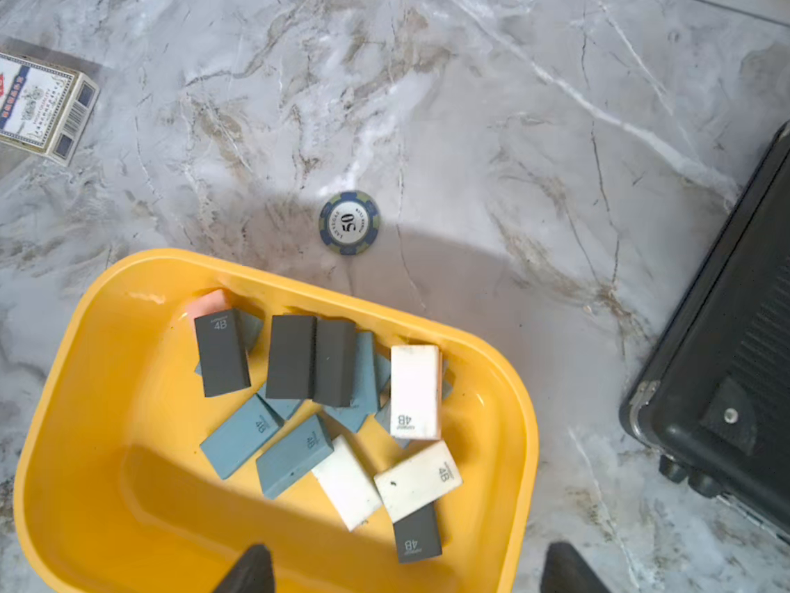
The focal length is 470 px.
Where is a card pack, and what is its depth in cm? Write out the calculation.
Location: (21, 104)
Endpoints: (6, 143), (35, 61)
Size in pixels = sqrt((35 - 6)**2 + (143 - 61)**2) = 87 px
Physical size ~ 5.7 cm
Depth = focal length * physical size / size in pixels = 470 * 5.7 / 87 = 30.8 cm
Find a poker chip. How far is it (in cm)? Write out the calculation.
Location: (348, 221)
Endpoints: (346, 192), (353, 254)
Size in pixels = sqrt((353 - 346)**2 + (254 - 192)**2) = 62 px
Physical size ~ 4.0 cm
Depth = focal length * physical size / size in pixels = 470 * 4.0 / 62 = 30.3 cm
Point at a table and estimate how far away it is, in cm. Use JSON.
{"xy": [473, 104], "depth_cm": 31.4}
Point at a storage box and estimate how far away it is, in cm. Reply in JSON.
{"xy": [98, 523], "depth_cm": 25.9}
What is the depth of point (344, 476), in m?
0.268
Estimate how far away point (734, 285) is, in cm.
22.9
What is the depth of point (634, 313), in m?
0.284
